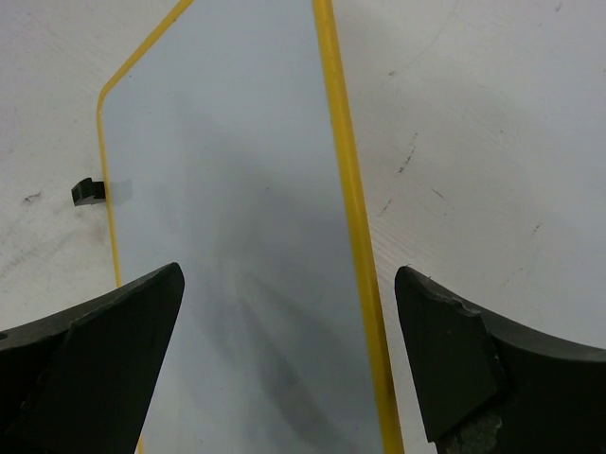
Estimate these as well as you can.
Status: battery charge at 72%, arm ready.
How far does the TCP still need to travel forward to reach the level of the whiteboard near (227, 189)? I need it in mm. A rough figure will do. around 43 millimeters
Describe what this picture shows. Two dark gripper fingers are held over a pale grey panel with yellow edging, which lies against a scuffed, light-coloured surface.
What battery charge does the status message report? 72%
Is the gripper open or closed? The gripper is open.
With a tolerance of 14 millimeters, is the gripper pointed at the whiteboard near (227, 189)? no
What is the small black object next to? The left edge of the yellow-edged panel
